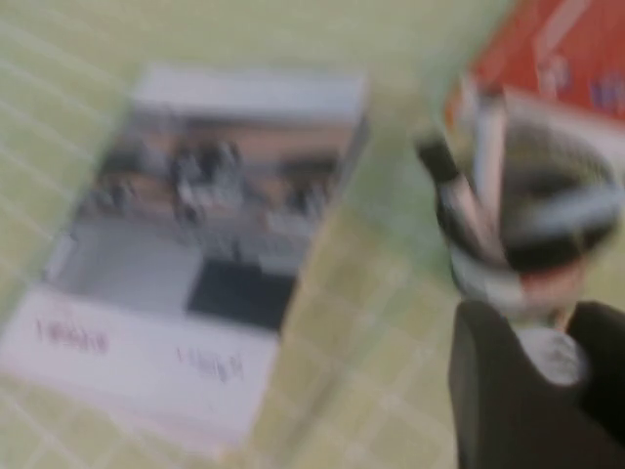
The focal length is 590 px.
* **depth reading for the spot at column 152, row 347 (inches):** 16.5
* **the spot at column 347, row 319 range from camera (inches):** 16.5
* **the spot at column 192, row 104 camera depth (inches):** 21.0
* **viewer distance to the spot at column 213, row 116 (inches):** 20.4
* **the spot at column 394, row 195 depth (inches):** 17.9
* **distance camera to the spot at column 40, row 98 (inches):** 23.7
